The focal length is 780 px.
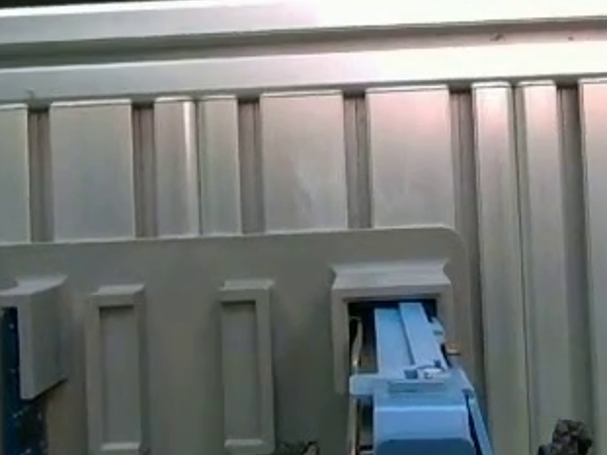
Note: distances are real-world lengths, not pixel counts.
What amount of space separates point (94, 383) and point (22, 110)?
0.10 meters

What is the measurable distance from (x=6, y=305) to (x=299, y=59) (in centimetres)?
13.1

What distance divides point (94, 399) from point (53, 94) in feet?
0.37

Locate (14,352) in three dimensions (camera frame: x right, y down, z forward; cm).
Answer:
(-9.5, 4.1, 27.2)

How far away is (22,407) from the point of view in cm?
27.7

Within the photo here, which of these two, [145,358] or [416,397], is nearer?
[416,397]

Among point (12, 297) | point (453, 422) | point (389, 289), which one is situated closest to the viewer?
point (453, 422)

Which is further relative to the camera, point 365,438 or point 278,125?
point 278,125

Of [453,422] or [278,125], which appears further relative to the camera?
[278,125]

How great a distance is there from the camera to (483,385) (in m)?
0.29

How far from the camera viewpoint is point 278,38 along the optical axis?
28.6cm

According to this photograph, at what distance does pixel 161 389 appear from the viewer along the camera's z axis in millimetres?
289

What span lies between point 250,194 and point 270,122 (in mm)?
28

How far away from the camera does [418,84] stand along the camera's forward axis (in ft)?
0.93

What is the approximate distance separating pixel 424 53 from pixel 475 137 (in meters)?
0.04

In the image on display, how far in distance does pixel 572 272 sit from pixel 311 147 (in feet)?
0.35

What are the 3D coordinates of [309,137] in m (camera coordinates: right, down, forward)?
(0.002, -0.034, 0.287)

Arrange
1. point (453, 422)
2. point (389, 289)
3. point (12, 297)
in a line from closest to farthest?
point (453, 422) → point (389, 289) → point (12, 297)

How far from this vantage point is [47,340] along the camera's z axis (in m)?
0.28

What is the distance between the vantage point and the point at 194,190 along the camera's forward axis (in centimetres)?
29.2

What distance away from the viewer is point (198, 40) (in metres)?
0.29

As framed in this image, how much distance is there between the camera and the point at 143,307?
28.6 centimetres

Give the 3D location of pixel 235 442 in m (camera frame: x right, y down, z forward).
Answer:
(-0.023, 0.073, 0.279)
